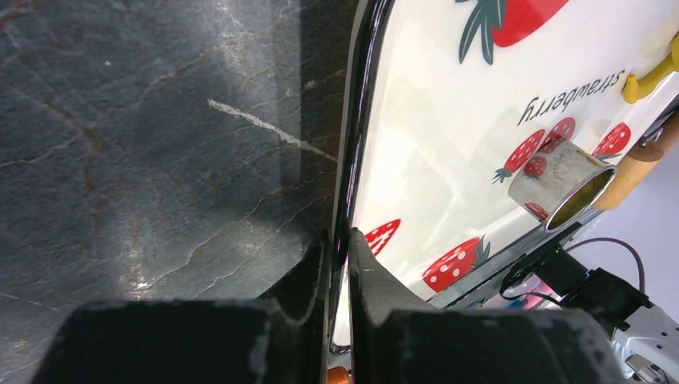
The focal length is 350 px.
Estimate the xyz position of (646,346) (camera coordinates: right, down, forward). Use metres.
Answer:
(0.390, 0.198, 0.446)

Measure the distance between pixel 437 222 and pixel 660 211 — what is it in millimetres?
742

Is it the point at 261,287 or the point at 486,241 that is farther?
the point at 486,241

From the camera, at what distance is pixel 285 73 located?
0.296 ft

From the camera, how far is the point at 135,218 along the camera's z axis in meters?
0.09

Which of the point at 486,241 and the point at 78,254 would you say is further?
the point at 486,241

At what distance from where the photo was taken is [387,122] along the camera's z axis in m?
0.12

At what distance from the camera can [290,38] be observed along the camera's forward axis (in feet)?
0.28

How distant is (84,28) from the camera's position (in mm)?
61

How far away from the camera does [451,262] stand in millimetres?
288

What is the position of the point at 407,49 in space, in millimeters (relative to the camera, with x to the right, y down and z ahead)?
(19, -44, 105)

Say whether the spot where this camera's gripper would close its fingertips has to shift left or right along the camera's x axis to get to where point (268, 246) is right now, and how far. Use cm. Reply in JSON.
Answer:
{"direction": "left", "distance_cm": 2.8}

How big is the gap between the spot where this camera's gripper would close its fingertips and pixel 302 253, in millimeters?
19

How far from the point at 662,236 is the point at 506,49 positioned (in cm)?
82.4

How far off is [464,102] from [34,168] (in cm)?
13.6

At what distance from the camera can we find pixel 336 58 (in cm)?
9.6

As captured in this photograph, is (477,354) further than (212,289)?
No

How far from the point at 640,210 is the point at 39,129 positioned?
3.077ft

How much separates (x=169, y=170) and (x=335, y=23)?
0.06 metres

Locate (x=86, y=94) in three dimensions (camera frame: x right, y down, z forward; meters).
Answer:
(-0.051, -0.020, 0.068)

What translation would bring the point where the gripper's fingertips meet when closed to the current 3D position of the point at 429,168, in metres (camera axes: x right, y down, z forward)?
(0.041, -0.030, 0.012)

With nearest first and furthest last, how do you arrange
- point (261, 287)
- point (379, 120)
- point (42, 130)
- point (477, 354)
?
point (477, 354), point (42, 130), point (379, 120), point (261, 287)

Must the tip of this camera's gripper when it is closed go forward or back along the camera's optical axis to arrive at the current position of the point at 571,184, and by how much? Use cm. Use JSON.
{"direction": "forward", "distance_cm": 6.5}

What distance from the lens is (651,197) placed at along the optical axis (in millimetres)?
690

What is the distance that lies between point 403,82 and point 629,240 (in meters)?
0.89

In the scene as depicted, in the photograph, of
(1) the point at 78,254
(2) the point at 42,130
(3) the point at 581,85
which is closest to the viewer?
(2) the point at 42,130

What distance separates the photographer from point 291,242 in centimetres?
14.3
